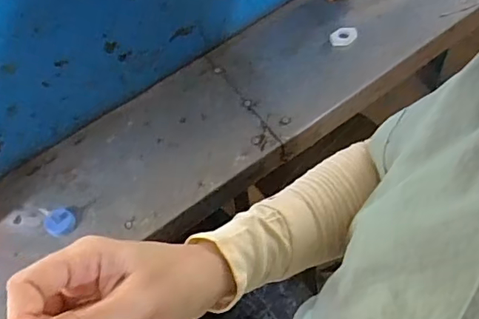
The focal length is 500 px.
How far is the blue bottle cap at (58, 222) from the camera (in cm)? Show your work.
Edge pixels: (43, 222), (77, 222)
Physical span ≈ 4.4 cm
Apparent span = 77 - 43 = 34 px
Depth = focal length × physical span / apparent span = 500 × 4.4 / 34 = 64.7 cm
